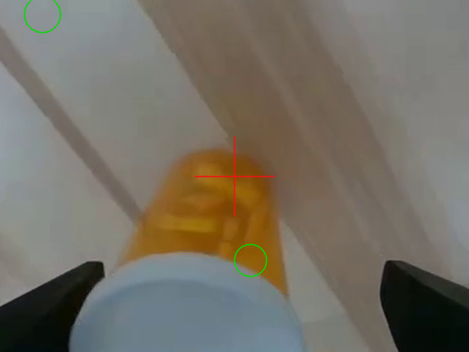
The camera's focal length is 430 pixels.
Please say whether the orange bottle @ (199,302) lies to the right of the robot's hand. No
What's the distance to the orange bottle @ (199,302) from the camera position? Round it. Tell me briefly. Somewhere near 0.08 m.
